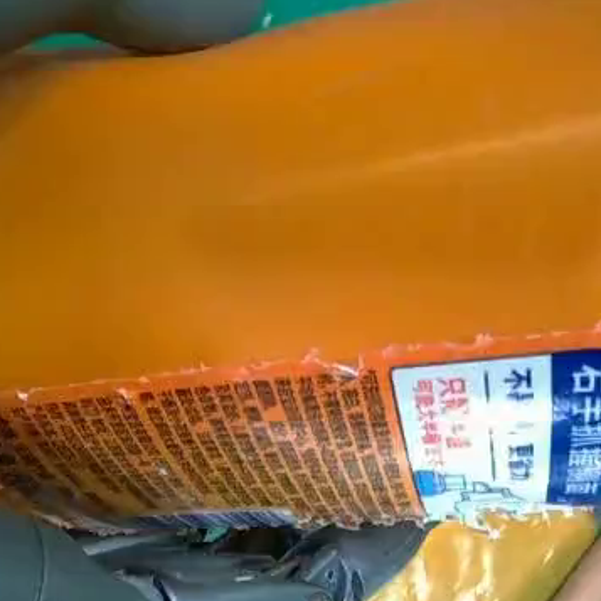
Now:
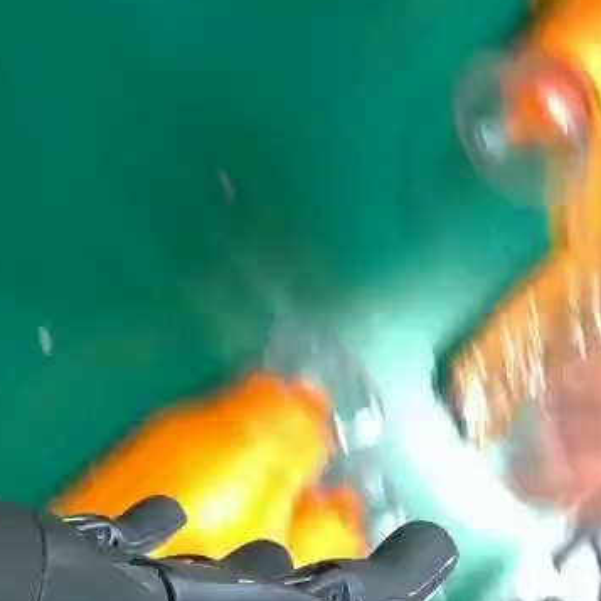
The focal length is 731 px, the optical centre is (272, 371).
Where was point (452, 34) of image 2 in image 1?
hidden
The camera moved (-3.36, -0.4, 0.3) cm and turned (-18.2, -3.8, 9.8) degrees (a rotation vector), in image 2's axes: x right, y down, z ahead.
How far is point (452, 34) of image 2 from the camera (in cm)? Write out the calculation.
Same point in image 1: hidden, so can't triangulate
Depth ≈ 29.8 cm
